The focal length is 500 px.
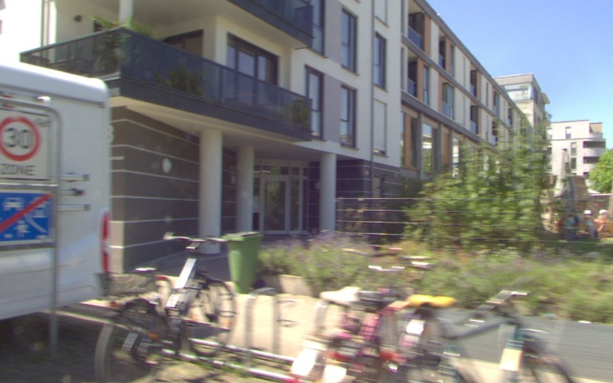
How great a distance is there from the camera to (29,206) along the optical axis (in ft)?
14.6

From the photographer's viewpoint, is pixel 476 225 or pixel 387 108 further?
pixel 387 108

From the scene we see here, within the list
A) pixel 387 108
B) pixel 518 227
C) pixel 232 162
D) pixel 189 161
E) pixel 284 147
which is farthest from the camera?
pixel 387 108

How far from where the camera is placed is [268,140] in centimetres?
1481

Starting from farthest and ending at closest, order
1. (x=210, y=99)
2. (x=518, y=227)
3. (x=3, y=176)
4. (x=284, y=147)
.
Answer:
(x=284, y=147)
(x=210, y=99)
(x=518, y=227)
(x=3, y=176)

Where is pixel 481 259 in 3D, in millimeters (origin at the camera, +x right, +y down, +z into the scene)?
(2585, 957, 7249)

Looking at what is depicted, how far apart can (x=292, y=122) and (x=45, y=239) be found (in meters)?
10.2

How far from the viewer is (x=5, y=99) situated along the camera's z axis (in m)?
4.66

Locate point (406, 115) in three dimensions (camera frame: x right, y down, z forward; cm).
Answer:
(563, -410, 2758)

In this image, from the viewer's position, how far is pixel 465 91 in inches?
1448

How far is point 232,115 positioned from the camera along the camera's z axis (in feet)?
39.7

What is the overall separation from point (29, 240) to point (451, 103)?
110 feet

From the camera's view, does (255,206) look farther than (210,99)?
Yes

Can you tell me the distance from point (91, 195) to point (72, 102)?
0.97 m

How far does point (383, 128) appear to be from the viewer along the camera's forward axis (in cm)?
2197

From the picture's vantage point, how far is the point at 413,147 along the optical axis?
2923cm

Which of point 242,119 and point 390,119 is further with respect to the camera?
point 390,119

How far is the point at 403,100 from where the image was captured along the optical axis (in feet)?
84.5

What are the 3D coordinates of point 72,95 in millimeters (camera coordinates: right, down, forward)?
(-2481, -977, 5343)

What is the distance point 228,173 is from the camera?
57.3ft

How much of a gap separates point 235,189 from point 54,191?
13.6m

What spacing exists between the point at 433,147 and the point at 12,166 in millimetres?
30346

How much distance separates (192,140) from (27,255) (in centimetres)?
942
